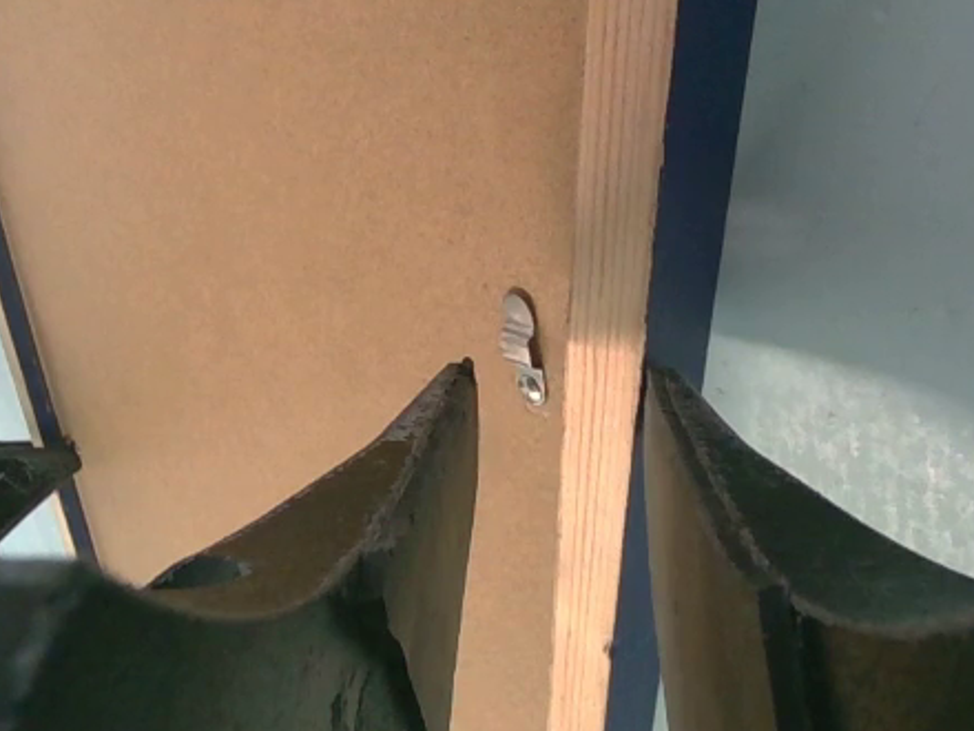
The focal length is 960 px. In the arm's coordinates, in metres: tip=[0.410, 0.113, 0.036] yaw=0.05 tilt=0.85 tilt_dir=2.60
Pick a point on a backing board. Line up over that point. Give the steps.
Backing board: at (264, 74)
Spot straight below the gripper: (592, 361)
Error right in the picture ~ -0.110 m
Error up in the picture ~ 0.026 m
Picture right, in the arm's axes = (cos(yaw), sin(yaw)) = (cos(0.05), sin(0.05)) = (0.999, 0.050)
Picture up, in the arm's axes = (-sin(yaw), cos(yaw)) = (-0.050, 0.999)
Move = error right * picture right + error up * picture up = -0.110 * (0.999, 0.050) + 0.026 * (-0.050, 0.999) = (-0.111, 0.020) m
Goal = tip + move = (0.410, 0.113) + (-0.111, 0.020) = (0.299, 0.133) m
Length of the move = sqrt((-0.111)**2 + 0.020**2) = 0.113 m
Lined up before moving (within 0.02 m)? 0.113 >= 0.02, so no
